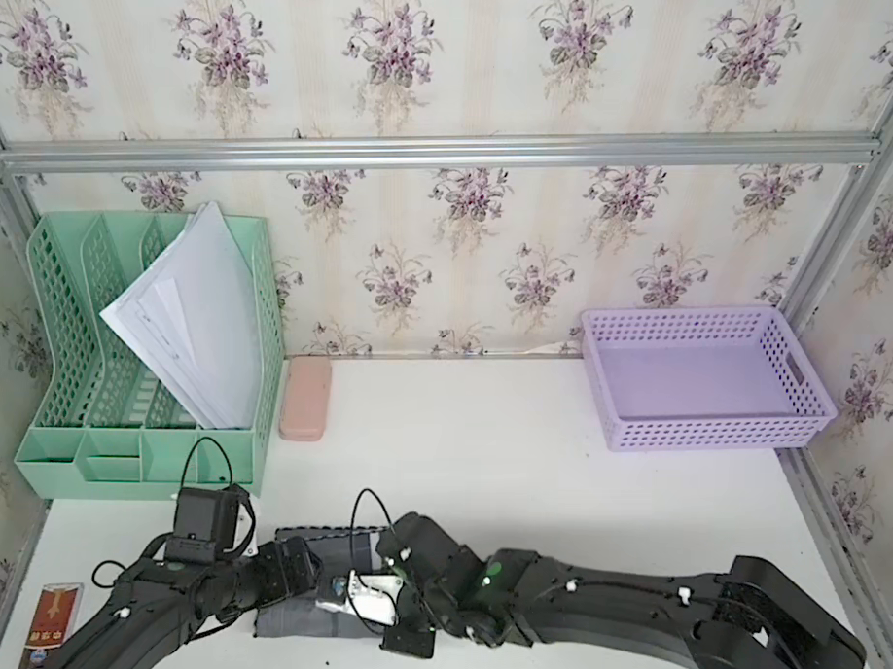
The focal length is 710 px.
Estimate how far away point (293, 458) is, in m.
1.103
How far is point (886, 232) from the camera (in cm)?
99.6
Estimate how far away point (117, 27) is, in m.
0.864
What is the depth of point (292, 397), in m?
1.166
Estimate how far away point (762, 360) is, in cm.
121.9
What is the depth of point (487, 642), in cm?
64.6
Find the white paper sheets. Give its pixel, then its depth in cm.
(193, 314), 96.6 cm
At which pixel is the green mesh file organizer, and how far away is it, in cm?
(107, 424), 109.1 cm
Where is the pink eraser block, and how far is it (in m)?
(305, 390), 1.181 m
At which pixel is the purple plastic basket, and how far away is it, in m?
(729, 374), 1.198 m
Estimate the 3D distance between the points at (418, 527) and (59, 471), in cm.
59.4
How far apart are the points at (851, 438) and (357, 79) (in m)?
0.889
